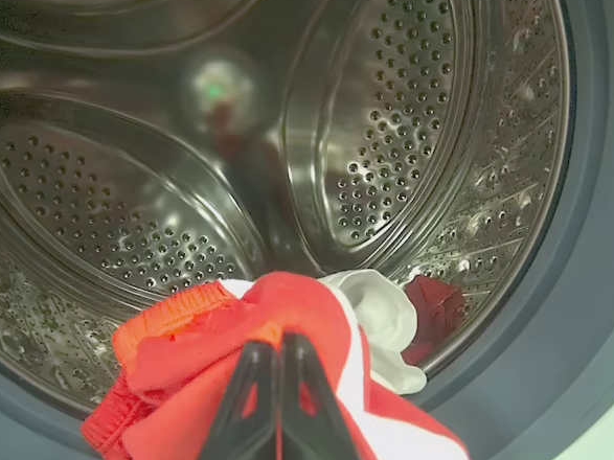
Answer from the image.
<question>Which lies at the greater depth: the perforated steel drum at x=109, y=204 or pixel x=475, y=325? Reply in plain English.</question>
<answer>The perforated steel drum at x=109, y=204, I'd say.</answer>
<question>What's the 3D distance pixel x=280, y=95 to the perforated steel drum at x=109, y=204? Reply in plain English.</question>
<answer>Around 19.6 cm, point to point.</answer>
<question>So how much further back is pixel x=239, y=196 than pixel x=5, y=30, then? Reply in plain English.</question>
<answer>Estimated 9.0 cm.</answer>
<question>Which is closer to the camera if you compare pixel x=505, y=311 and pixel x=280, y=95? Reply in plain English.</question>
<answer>That would be pixel x=505, y=311.</answer>
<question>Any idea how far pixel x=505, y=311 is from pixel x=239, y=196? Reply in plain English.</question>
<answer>My estimate is 32.0 cm.</answer>
